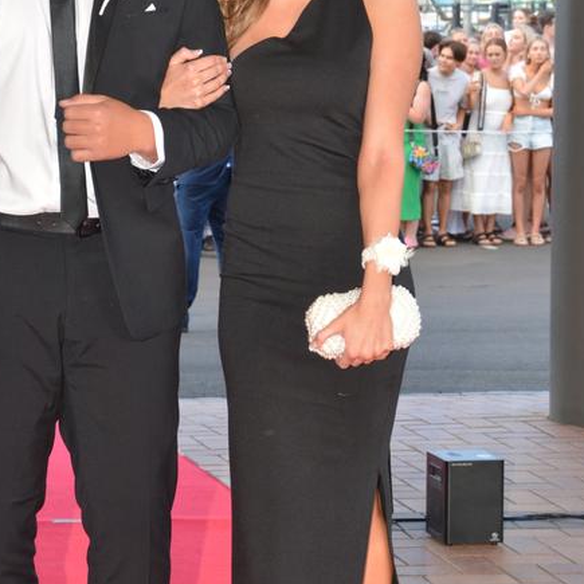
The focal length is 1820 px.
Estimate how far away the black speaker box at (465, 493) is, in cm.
609.0
